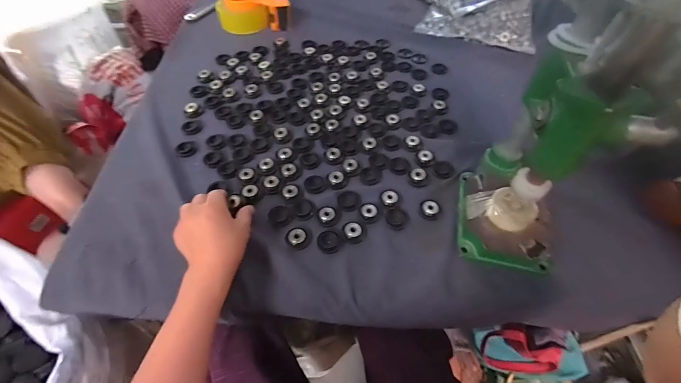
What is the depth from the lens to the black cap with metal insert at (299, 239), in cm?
44.0
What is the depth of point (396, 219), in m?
0.466
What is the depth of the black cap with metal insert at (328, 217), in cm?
46.1
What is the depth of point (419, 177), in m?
0.496
